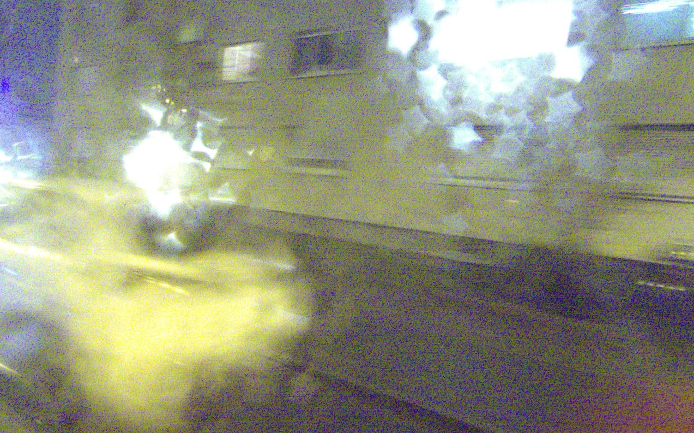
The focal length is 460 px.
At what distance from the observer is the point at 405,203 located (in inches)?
455

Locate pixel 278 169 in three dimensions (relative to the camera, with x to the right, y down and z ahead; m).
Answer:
(-2.12, -1.38, 13.93)

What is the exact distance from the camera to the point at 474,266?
10114 millimetres

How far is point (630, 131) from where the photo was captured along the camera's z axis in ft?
29.9

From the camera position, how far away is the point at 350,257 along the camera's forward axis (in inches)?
374

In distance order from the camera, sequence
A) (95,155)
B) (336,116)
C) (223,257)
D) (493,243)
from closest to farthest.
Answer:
(223,257)
(493,243)
(336,116)
(95,155)

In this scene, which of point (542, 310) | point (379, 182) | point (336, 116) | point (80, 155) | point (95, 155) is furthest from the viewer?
point (95, 155)

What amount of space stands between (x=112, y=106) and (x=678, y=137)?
19.5m

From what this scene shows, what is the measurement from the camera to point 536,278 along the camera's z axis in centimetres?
698

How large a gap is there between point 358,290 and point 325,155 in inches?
263

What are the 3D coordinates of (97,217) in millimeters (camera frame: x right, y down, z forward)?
(-1508, 8, 2702)

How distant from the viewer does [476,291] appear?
7544mm

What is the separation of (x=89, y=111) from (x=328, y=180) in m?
13.8

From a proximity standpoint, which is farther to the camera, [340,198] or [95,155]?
[95,155]

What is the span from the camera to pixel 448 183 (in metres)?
10.9

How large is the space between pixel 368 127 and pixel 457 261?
4167 mm

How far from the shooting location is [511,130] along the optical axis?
10401mm

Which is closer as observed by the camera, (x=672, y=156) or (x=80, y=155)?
(x=672, y=156)

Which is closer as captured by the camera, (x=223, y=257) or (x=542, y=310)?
(x=223, y=257)

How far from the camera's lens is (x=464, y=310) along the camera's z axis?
6.67 metres

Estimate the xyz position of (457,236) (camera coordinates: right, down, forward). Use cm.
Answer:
(261, 47, 1087)

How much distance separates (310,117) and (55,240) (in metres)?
11.0

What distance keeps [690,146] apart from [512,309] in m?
5.05
